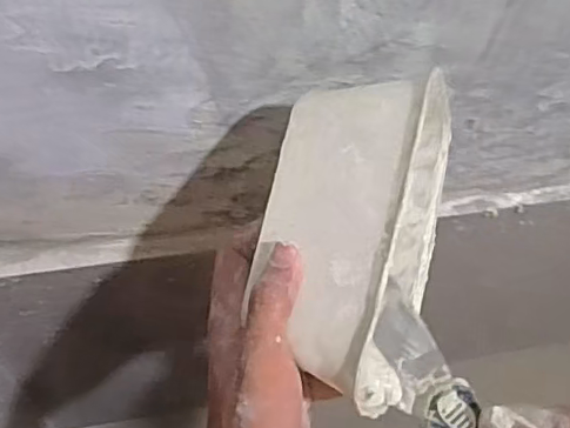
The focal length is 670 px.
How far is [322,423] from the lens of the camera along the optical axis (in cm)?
143.6

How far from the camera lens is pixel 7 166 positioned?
42.2 cm

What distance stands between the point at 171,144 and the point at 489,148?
0.245 meters

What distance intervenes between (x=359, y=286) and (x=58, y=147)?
0.707 feet

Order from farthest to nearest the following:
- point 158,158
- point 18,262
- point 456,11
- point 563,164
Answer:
point 563,164 → point 18,262 → point 158,158 → point 456,11

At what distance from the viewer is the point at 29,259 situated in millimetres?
511

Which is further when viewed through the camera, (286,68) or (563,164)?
(563,164)

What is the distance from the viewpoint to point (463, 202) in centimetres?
57.6

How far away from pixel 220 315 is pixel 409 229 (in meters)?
0.134

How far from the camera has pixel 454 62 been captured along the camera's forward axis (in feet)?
1.388

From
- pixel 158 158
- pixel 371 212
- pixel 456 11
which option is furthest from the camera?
pixel 158 158

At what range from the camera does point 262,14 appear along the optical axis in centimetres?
35.4

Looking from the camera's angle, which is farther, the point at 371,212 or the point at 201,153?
the point at 201,153

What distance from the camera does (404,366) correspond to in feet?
1.239

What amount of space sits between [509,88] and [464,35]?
0.239ft

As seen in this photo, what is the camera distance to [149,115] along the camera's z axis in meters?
0.407

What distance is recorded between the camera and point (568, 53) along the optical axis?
437 millimetres

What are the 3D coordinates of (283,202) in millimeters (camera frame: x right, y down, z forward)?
(-1, -6, 355)

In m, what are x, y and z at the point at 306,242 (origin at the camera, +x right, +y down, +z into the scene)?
(0.011, 0.015, 0.342)

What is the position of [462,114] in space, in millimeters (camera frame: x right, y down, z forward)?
(125, -70, 473)

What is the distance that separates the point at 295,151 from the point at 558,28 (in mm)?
192

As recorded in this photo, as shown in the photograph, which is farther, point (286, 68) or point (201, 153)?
point (201, 153)

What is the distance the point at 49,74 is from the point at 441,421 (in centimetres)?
27.7
